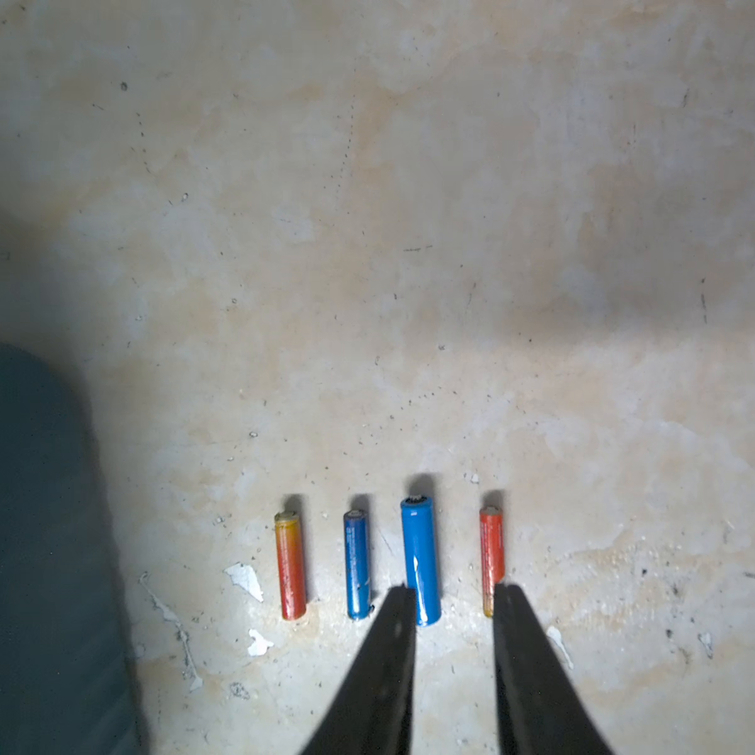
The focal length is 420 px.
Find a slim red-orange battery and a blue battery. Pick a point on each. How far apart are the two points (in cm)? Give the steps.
Slim red-orange battery: pixel (290, 559), depth ~ 18.3 cm
Blue battery: pixel (416, 507), depth ~ 17.7 cm
Offset in the image plane ~ 5.9 cm
Depth offset = 18.3 - 17.7 = 0.6 cm
Total distance = sqrt(offset in the image plane**2 + depth offset**2) = sqrt(5.9**2 + 0.6**2) = 5.9 cm
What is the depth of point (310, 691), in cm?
19.5
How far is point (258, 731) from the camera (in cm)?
19.7
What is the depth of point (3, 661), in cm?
13.5
